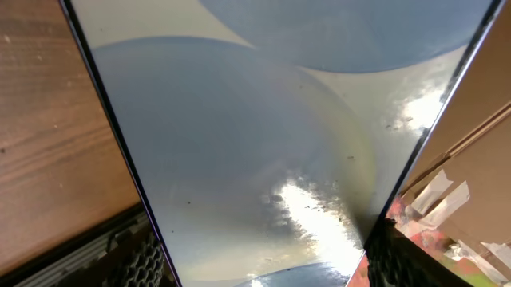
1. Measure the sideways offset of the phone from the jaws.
right 5 millimetres
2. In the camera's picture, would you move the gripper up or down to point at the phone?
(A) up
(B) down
A
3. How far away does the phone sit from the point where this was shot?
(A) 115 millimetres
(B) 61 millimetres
B
